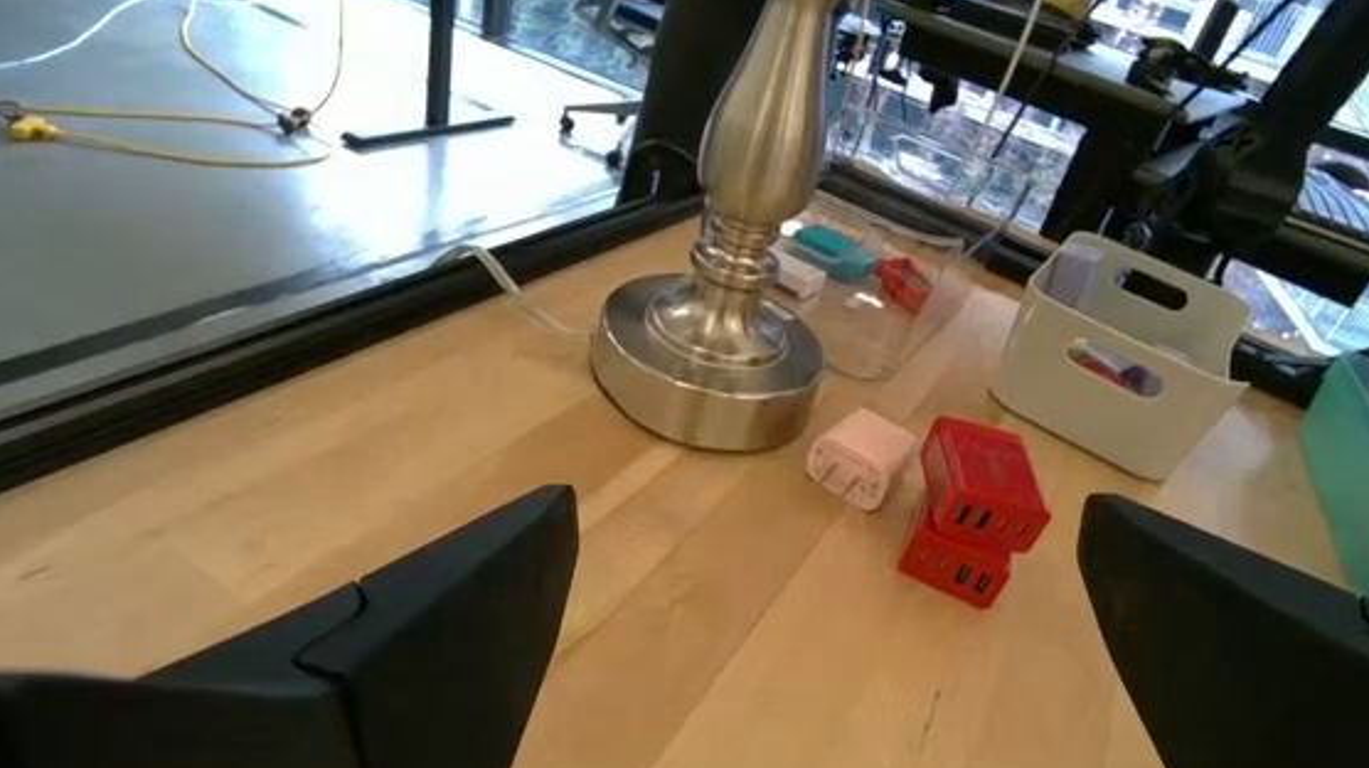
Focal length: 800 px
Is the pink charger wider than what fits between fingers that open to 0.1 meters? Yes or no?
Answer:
No.
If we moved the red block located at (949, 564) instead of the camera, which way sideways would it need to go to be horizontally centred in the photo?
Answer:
Left.
